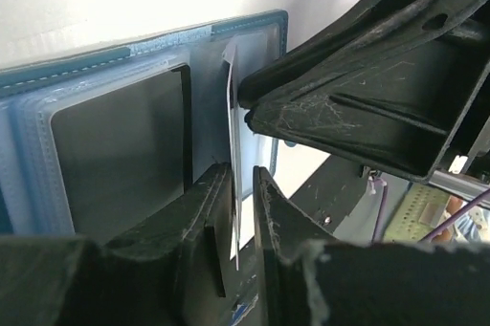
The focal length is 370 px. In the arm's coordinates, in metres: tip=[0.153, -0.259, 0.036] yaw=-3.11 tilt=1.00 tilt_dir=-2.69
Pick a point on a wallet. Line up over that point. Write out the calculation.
Wallet: at (81, 143)
Where the gripper would land: (193, 147)
Gap right in the picture ~ -0.047 m
Gap up in the picture ~ 0.028 m
Picture right, in the arm's axes = (cos(yaw), sin(yaw)) = (cos(-3.11), sin(-3.11)) = (-1.000, -0.032)
Picture up, in the arm's axes = (-sin(yaw), cos(yaw)) = (0.032, -1.000)
Move = gap right * picture right + gap up * picture up = -0.047 * (-1.000, -0.032) + 0.028 * (0.032, -1.000) = (0.048, -0.026) m
Target = tip + move = (0.153, -0.259) + (0.048, -0.026) = (0.201, -0.285) m
Length of the move = sqrt(0.048**2 + (-0.026)**2) = 0.055 m
Lined up before moving (within 0.02 m)? 0.055 >= 0.02, so no
